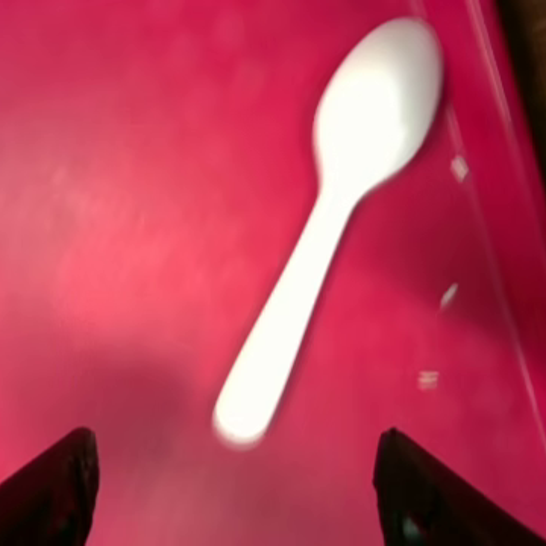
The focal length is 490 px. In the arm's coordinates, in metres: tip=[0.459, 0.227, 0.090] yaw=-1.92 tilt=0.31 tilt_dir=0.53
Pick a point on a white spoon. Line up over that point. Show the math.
White spoon: pixel (325, 228)
Going straight down, the gripper lands at: (298, 312)
Gap right in the image ≈ 0.009 m
Gap up in the image ≈ 0.032 m
Image right, in the arm's axes = (cos(yaw), sin(yaw)) = (cos(-1.92), sin(-1.92)) = (-0.342, -0.940)
Image up, in the arm's axes = (-sin(yaw), cos(yaw)) = (0.940, -0.342)
Move = gap right × image right + gap up × image up = 0.009 × (-0.342, -0.940) + 0.032 × (0.940, -0.342) = (0.027, -0.019) m
Target = tip + move = (0.459, 0.227) + (0.027, -0.019) = (0.486, 0.208) m
Length of the move = √(0.027² + (-0.019)²) = 0.033 m
Lined up before the move (within 0.02 m)? 0.033 ≥ 0.02, so no
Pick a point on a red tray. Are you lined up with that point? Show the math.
Red tray: pixel (59, 182)
Going straight down, the gripper lands at: (298, 312)
Gap right in the image ≈ -0.096 m
Gap up in the image ≈ 0.046 m
Image right, in the arm's axes = (cos(yaw), sin(yaw)) = (cos(-1.92), sin(-1.92)) = (-0.342, -0.940)
Image up, in the arm's axes = (-sin(yaw), cos(yaw)) = (0.940, -0.342)
Move = gap right × image right + gap up × image up = -0.096 × (-0.342, -0.940) + 0.046 × (0.940, -0.342) = (0.076, 0.075) m
Target = tip + move = (0.459, 0.227) + (0.076, 0.075) = (0.535, 0.302) m
Length of the move = √(0.076² + 0.075²) = 0.107 m
Lined up (within 0.02 m)? 0.107 ≥ 0.02, so no
